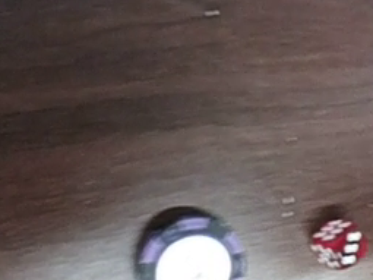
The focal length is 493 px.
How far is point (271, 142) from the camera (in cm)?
19.3
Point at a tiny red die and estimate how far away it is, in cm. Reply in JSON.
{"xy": [338, 241], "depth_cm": 18.9}
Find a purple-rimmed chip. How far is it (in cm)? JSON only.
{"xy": [191, 262], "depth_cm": 16.9}
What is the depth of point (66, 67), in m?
0.162
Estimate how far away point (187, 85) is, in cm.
18.0
